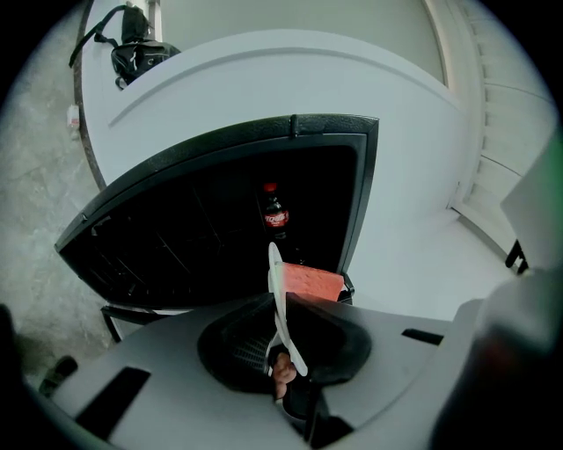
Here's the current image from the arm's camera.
The camera is separated from the point at column 184, row 325 by 46 millimeters.
